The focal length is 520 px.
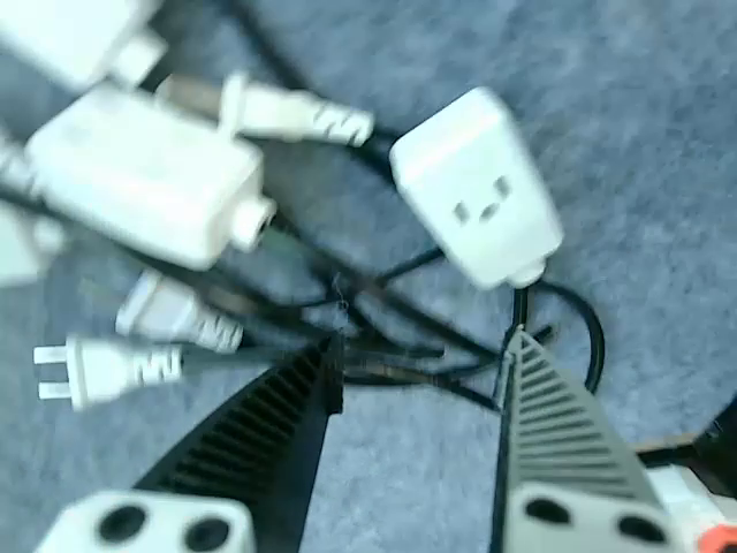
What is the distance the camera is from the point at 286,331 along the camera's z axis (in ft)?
0.59

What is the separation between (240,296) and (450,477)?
0.410 ft

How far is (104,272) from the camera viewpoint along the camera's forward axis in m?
0.17

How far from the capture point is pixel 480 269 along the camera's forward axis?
0.14m

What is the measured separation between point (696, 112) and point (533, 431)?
0.372 ft

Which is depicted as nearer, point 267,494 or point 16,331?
point 267,494

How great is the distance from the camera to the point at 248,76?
14.0 cm

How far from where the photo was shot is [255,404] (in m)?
0.10

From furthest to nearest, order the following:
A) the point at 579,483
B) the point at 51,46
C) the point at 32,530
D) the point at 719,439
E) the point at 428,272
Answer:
the point at 32,530 → the point at 719,439 → the point at 428,272 → the point at 51,46 → the point at 579,483

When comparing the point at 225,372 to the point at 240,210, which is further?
the point at 225,372

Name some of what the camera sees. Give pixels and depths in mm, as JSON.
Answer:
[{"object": "loose two-prong plug", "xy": [103, 366], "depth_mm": 178}, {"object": "white outlet socket", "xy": [478, 183], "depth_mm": 131}]

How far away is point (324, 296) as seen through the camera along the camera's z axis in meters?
0.18

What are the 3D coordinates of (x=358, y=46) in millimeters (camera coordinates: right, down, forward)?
(-2, -60, 137)

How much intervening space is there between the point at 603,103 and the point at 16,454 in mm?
251

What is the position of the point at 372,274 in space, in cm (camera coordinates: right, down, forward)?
(0.2, -0.1, 17.4)

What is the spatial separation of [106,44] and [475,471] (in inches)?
7.99

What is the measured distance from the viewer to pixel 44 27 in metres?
0.12

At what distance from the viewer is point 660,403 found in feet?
0.69
